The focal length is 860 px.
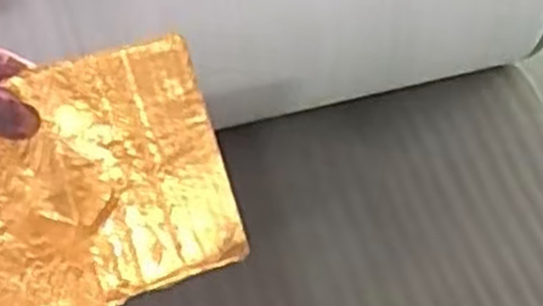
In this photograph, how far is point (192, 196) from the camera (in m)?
0.508

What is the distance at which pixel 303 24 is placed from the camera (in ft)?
4.595

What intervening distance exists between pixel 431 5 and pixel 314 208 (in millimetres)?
378

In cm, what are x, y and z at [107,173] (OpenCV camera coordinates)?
(-9.4, 1.1, 49.1)

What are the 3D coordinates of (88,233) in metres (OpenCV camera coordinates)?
(-0.104, 0.046, 0.486)

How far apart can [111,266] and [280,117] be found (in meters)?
1.050

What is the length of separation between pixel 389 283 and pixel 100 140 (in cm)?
95.3

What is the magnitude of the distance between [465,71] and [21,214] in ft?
4.043

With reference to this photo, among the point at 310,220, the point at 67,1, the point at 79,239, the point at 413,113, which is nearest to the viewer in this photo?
the point at 79,239

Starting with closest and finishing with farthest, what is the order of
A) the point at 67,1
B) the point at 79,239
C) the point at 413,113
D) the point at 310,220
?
the point at 79,239
the point at 67,1
the point at 310,220
the point at 413,113

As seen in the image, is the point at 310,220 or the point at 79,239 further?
the point at 310,220

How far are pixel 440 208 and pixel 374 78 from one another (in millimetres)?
257

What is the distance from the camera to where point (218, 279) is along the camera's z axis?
1383mm

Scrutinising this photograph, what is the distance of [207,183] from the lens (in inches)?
20.00

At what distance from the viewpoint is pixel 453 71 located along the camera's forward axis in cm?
158.0

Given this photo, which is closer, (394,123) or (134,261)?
(134,261)

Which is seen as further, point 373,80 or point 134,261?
point 373,80

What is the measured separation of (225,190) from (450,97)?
1.142 meters

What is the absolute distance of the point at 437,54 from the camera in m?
1.519

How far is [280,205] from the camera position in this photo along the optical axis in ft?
4.606

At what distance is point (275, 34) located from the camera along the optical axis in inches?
55.46

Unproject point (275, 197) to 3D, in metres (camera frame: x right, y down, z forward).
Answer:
(0.006, 0.072, 1.405)

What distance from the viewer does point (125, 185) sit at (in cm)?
49.3
